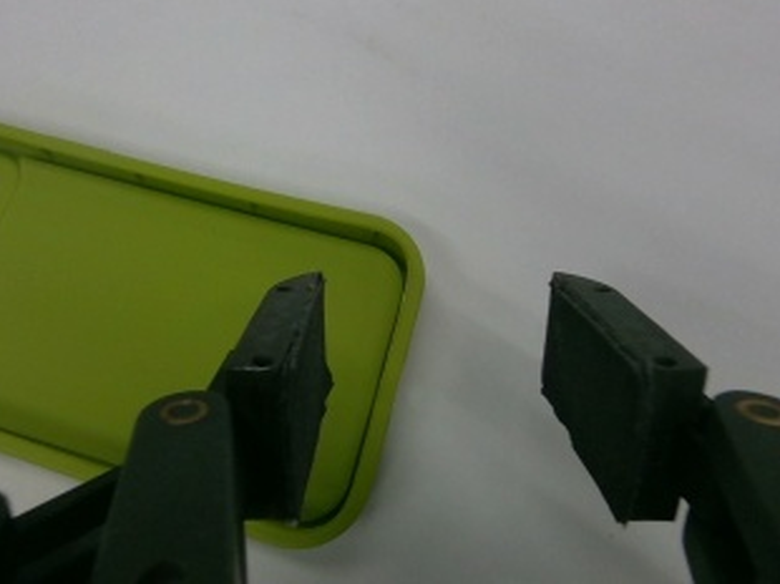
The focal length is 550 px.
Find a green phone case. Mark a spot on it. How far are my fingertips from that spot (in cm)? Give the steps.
Where the fingertips would meet: pixel (432, 313), depth: about 11.2 cm
Green phone case: pixel (31, 328), depth: about 14.0 cm
Ahead = object depth - fingertip depth = 14.0 - 11.2 = 2.8 cm
Right of the fingertips: about -10.1 cm
Down from the fingertips: about 0.6 cm
Distance = sqrt(ahead^2 + right^2 + down^2) = sqrt(2.8^2 + (-10.1)^2 + 0.6^2) = 10.5 cm
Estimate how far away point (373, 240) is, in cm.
14.3
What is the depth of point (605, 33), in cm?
16.2
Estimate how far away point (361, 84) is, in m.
0.16
